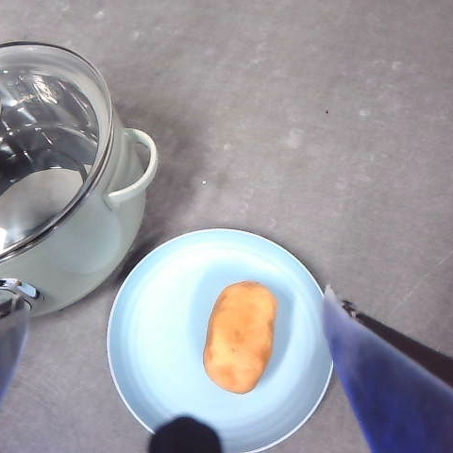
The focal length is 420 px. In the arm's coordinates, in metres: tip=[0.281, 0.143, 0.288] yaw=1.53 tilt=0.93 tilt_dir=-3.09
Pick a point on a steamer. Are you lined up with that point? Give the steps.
Steamer: at (106, 237)
Where the gripper would land if it went straight down: (213, 421)
Gap right in the image ≈ -0.087 m
Gap up in the image ≈ 0.140 m
Image right, in the arm's axes = (cos(yaw), sin(yaw)) = (cos(1.53), sin(1.53)) = (0.041, 0.999)
Image up, in the arm's axes = (-sin(yaw), cos(yaw)) = (-0.999, 0.041)
Move = gap right × image right + gap up × image up = -0.087 × (0.041, 0.999) + 0.140 × (-0.999, 0.041) = (-0.143, -0.081) m
Goal = tip + move = (0.281, 0.143) + (-0.143, -0.081) = (0.138, 0.062) m
Distance to move = √((-0.143)² + (-0.081)²) = 0.164 m
Lined up (within 0.02 m)? 0.164 ≥ 0.02, so no
